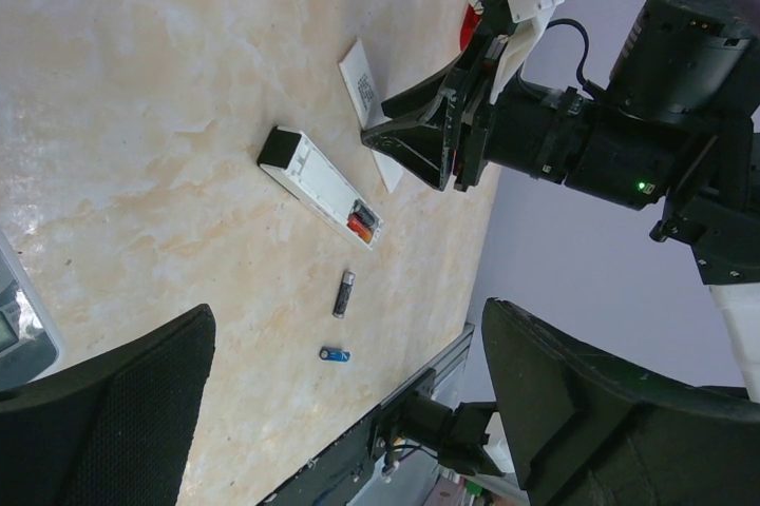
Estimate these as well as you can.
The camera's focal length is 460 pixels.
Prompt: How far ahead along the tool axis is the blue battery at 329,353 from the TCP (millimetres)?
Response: about 118 millimetres

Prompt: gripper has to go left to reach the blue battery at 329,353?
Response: yes

